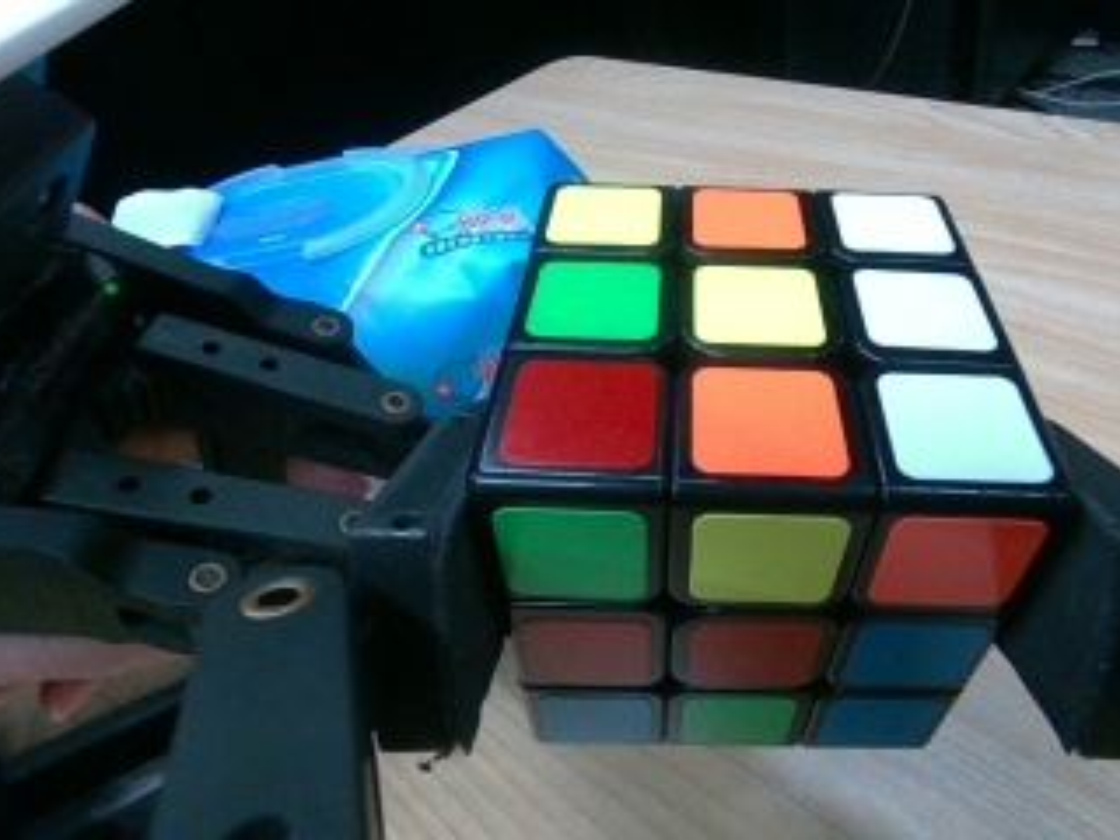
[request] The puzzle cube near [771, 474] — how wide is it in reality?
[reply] About 0.057 m.
